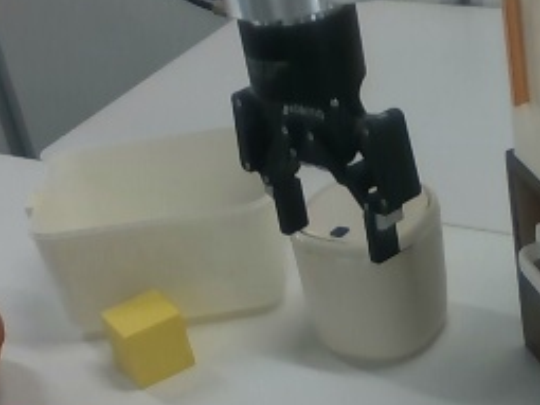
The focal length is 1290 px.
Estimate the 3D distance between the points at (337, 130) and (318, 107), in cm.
2.0
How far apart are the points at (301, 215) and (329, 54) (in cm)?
15.5
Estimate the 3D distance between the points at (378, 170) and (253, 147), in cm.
12.5
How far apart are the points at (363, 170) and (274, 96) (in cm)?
7.4
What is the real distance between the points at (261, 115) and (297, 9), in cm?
12.5
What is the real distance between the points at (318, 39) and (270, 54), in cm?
3.2
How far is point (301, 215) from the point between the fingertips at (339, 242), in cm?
4.4
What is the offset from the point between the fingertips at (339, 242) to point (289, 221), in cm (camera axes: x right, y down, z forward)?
-3.7, -1.6, 1.9
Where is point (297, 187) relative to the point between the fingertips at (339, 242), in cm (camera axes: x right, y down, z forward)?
-3.1, -3.9, 1.8
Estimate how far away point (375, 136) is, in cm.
78.6
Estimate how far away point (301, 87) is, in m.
0.79
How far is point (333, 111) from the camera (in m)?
0.81
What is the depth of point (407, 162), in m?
0.81
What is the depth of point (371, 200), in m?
0.82
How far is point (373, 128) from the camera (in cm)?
78.4
